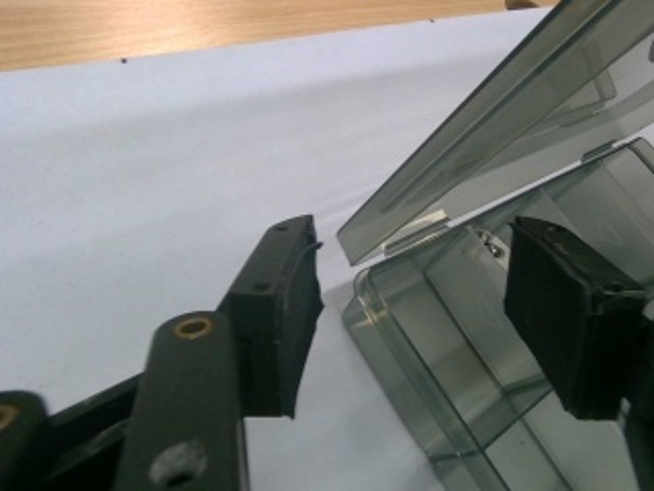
I need to know: is point (113, 150) nearer the camera than point (610, 342) is? Return a boolean.
false
Quick one: point (45, 320) nearer the lens than point (182, 162)? Return a boolean.
true
Range to point (348, 330)? (Unit: cm) Round it. Reply in plain English.
18 centimeters from the camera.
Along the viewing direction, how far away is point (123, 221)? (Unit: cm) Round it. Reply in plain English.
Maybe 18 centimeters.
I'm checking: point (43, 168) further than 8 centimeters from the camera? Return a boolean.
true
Point (45, 320) from point (182, 162), distance? (Unit: cm) Round it. Reply in plain English.
It comes to 8 centimeters.
